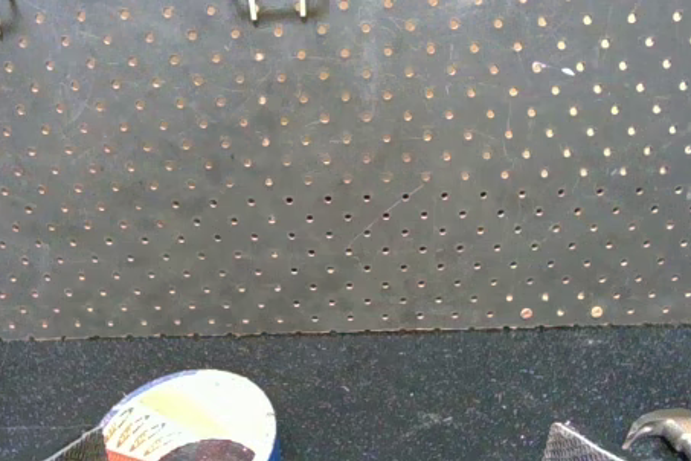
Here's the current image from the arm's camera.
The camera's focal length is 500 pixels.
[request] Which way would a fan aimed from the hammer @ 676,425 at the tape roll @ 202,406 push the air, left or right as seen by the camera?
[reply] left
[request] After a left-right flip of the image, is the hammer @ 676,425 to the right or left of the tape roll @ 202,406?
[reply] left
